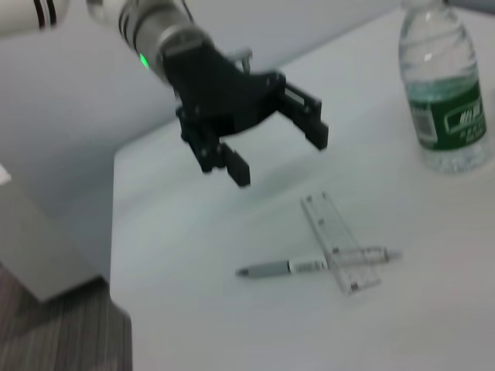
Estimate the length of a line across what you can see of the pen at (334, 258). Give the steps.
Actual size ≈ 14.6 cm
Opposite edges: (236, 271), (397, 250)
Size in the image = sqrt((397 - 236)^2 + (271 - 250)^2) = 162 px
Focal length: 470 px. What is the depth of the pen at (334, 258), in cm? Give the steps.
Distance from the camera = focal length * actual size / size in the image = 470 * 14.6 / 162 = 42.4 cm
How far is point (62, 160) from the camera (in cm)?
80.3
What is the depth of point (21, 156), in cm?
78.1
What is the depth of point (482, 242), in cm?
36.3
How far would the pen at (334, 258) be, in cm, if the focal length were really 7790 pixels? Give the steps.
Distance from the camera = focal length * actual size / size in the image = 7790 * 14.6 / 162 = 702.1 cm
